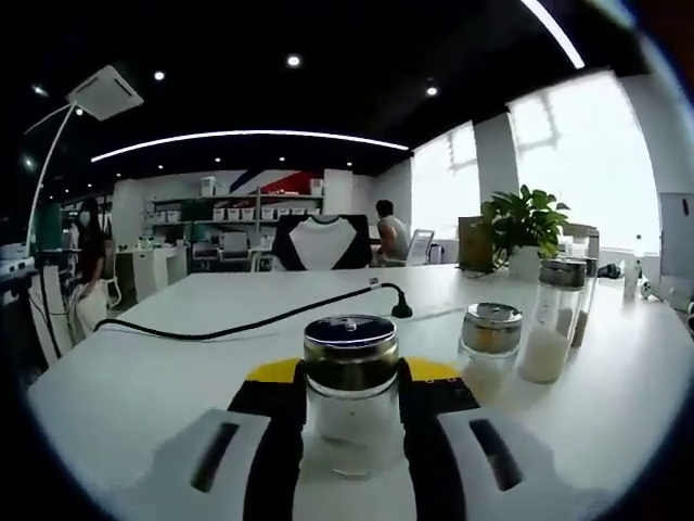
From where this photo was taken, how far away is the potted plant at (523, 223)? I need it in feet. Format: JSON -> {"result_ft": 2.2}
Is the dark shiny lid at (349, 339) located more distant from the camera compared to pixel (295, 177)? Format: JSON -> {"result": false}
Camera-to-pixel (536, 274) range? I need it in feet. Format: JSON -> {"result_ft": 2.1}
Tell me the distance from the camera to the seasoning bottle at (349, 404). I need it in feet. Format: JSON -> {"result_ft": 0.3}
